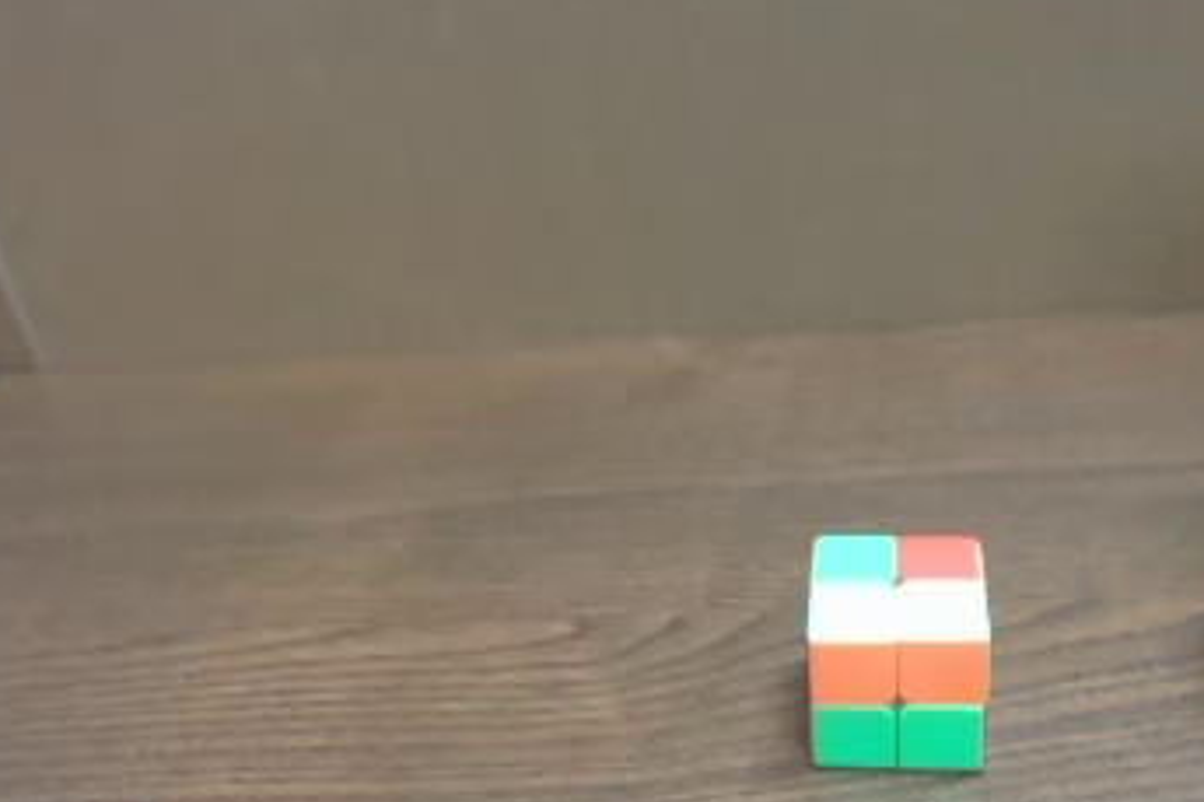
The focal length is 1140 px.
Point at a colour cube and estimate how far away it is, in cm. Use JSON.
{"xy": [897, 590], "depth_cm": 32.0}
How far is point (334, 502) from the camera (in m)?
0.487
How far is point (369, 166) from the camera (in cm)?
56.3
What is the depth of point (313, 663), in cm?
39.2
